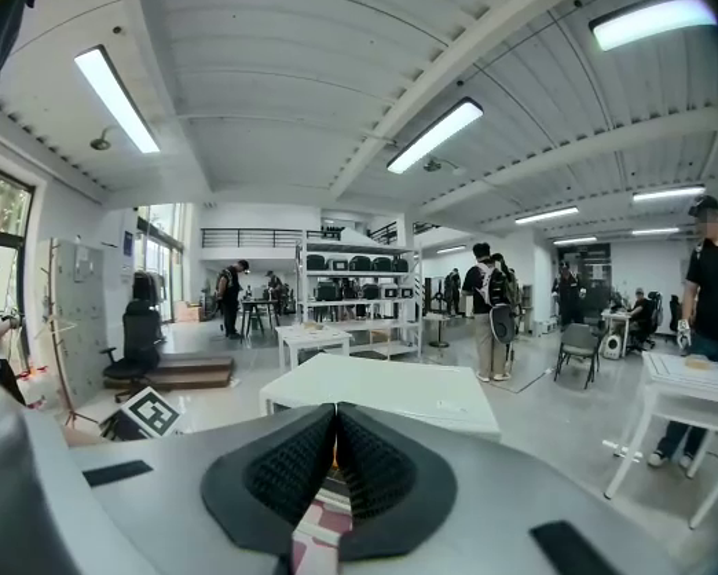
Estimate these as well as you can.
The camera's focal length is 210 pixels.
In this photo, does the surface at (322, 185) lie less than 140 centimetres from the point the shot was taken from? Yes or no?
No
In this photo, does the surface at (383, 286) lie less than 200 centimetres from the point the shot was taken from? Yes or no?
No
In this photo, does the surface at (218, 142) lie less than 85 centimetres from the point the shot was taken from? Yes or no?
No
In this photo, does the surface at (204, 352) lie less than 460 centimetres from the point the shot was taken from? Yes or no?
Yes
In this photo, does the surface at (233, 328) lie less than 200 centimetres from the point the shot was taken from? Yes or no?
No
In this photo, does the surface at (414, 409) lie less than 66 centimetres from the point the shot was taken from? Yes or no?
Yes
